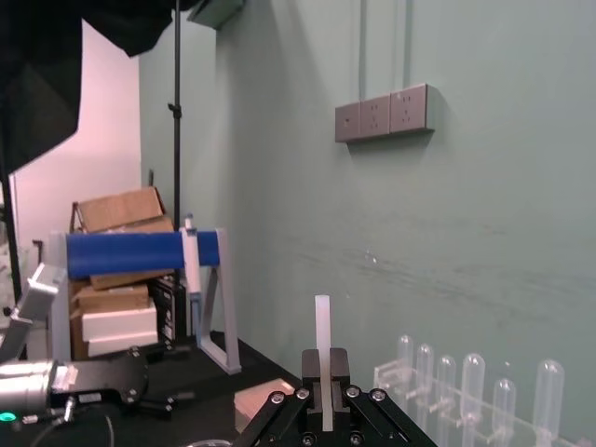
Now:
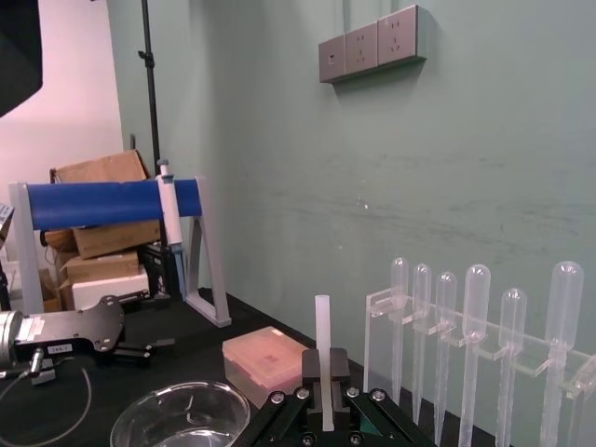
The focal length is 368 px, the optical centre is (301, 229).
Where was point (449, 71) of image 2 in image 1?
[455, 143]
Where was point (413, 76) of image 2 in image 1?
[423, 145]
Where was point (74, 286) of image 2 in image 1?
[85, 317]
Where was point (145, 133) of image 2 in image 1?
[165, 172]
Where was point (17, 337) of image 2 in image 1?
[53, 385]
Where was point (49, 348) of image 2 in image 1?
[80, 397]
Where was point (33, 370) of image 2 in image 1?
[66, 418]
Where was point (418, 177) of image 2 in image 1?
[425, 237]
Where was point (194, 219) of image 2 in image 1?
[211, 267]
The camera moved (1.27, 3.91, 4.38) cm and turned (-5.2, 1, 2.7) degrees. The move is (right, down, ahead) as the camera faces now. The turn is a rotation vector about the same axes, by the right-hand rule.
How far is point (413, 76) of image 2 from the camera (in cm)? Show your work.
Same point in image 1: (423, 145)
Lens distortion: small
Corrected for the turn = (423, 145) rotated by (5.2, -1, -2.7) degrees = (414, 104)
Disparity in y = 104 - 76 = 28 px
Pixels from centre = 104 - 229 = -125 px
Depth = (focal length · move down - pixels from centre · move ahead) / disparity = (368 · 3.91 - (-125) · 4.38) / 28 = (1438.88 - (-547.5)) / 28 = 1986.38 / 28 = 70.9 cm
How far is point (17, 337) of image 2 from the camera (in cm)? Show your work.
Same point in image 1: (53, 385)
Lens distortion: small
Corrected for the turn = (53, 385) rotated by (5.2, -1, -2.7) degrees = (59, 360)
Disparity in x = 59 - 17 = 42 px
Pixels from centre = 59 - 301 = -242 px
Depth = (focal length · move right - pixels from centre · move ahead) / disparity = (368 · 1.27 - (-242) · 4.38) / 42 = (467.36 - (-1059.96)) / 42 = 1527.32 / 42 = 36.4 cm
